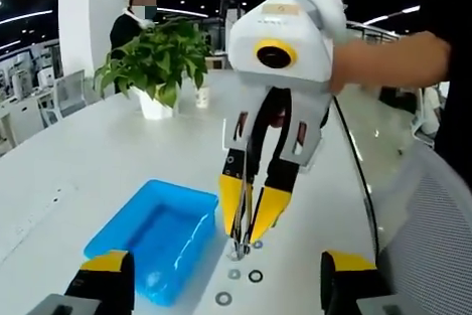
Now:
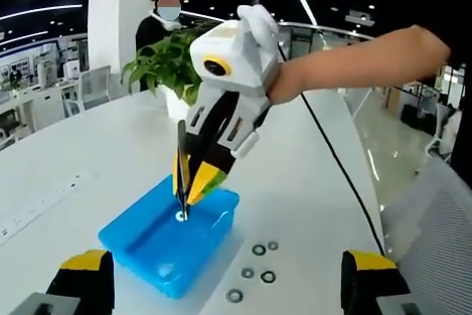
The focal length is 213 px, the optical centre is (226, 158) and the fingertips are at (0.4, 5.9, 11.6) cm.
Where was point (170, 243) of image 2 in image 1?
[156, 250]
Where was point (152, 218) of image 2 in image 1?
[136, 227]
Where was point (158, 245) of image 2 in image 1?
[144, 254]
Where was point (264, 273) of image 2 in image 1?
[251, 272]
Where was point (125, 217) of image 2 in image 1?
[109, 229]
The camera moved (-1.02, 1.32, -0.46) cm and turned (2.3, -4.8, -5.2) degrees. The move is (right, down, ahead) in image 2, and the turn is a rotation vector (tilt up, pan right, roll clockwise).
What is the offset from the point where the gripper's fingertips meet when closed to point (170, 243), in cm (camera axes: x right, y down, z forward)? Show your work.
Same point in image 1: (156, 250)
Lens distortion: too large to triangulate
Estimated depth ≈ 27.5 cm
Right of the camera ≈ -7.9 cm
Down from the camera ≈ 11.8 cm
From the fingertips = (right, down, depth) - fingertips = (-7.9, 11.8, 27.5) - (0.4, 5.9, 11.6) = (-8.3, 5.9, 15.9) cm
Would closing now pinch that exact spot? no
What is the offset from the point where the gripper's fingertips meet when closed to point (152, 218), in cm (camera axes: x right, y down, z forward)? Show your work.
Same point in image 1: (136, 227)
Lens distortion: too large to triangulate
Estimated depth ≈ 30.2 cm
Right of the camera ≈ -11.3 cm
Down from the camera ≈ 9.2 cm
From the fingertips = (right, down, depth) - fingertips = (-11.3, 9.2, 30.2) - (0.4, 5.9, 11.6) = (-11.7, 3.3, 18.6) cm
Would closing now pinch that exact spot? no
